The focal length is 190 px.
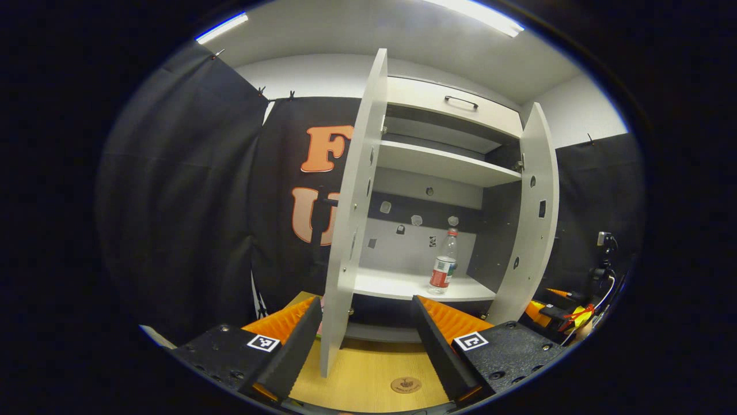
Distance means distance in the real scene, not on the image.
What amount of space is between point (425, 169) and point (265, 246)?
84.2 centimetres

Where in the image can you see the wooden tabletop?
(368, 377)

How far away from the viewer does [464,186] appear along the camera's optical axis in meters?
0.712

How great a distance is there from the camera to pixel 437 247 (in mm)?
707

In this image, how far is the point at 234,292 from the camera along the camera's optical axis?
2.084ft

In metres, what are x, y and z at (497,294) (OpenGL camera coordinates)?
(0.404, -0.297, -0.409)

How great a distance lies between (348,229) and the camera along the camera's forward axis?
20.7 cm

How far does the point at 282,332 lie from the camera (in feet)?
0.262

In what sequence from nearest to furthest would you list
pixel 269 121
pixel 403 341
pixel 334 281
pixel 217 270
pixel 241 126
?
pixel 334 281
pixel 403 341
pixel 217 270
pixel 241 126
pixel 269 121

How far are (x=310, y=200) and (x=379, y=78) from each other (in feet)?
2.383

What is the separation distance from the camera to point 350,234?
231 mm

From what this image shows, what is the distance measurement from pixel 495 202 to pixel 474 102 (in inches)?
16.90

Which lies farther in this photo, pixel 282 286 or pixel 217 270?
pixel 282 286

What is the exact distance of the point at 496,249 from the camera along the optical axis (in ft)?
1.725

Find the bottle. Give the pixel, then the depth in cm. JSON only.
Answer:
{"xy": [443, 270], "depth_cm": 44.7}

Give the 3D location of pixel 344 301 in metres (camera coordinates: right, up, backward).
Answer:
(-0.041, -0.183, -0.289)

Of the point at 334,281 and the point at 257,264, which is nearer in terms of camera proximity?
the point at 334,281

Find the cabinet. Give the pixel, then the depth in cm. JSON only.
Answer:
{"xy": [455, 112], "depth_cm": 44.2}

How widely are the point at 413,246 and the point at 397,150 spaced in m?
0.430

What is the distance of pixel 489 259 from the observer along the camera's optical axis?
554 millimetres
